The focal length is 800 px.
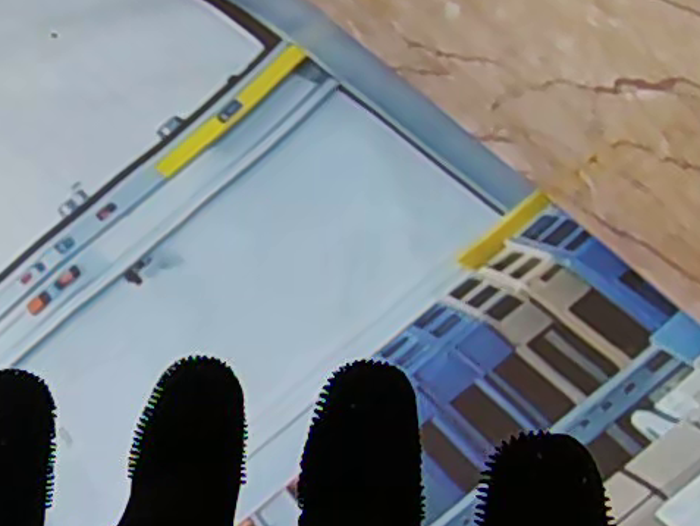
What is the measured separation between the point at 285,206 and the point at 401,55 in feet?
0.40

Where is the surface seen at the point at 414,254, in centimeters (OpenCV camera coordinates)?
(3.7, -0.4, 55.6)

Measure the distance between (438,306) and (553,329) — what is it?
0.07 metres

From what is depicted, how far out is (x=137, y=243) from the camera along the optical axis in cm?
58.7

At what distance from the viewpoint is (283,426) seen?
1.674ft

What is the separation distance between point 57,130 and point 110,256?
0.466ft

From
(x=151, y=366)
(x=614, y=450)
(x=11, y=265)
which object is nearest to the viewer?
(x=614, y=450)

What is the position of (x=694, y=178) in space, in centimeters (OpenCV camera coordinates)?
(14.1, -3.4, 41.0)

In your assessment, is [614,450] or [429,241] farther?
[429,241]

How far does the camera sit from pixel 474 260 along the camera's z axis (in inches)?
21.67

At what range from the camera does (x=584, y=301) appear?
1.741ft

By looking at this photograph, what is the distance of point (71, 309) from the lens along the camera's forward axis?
22.34 inches

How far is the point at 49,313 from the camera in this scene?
1.862 ft

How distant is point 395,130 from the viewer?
0.60 metres

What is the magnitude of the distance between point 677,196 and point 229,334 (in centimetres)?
26.2

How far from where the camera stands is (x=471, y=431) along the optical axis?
500mm

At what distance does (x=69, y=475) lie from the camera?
0.51m

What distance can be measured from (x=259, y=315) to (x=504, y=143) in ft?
0.60

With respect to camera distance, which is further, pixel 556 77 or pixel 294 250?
pixel 294 250

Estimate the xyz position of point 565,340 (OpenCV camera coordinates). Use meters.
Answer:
(0.118, 0.047, 0.521)

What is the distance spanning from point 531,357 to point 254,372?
16.4 cm

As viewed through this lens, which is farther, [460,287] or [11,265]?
[11,265]

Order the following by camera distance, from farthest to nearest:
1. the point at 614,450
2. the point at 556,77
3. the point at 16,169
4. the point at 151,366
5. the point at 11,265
1. the point at 16,169
2. the point at 11,265
3. the point at 151,366
4. the point at 614,450
5. the point at 556,77
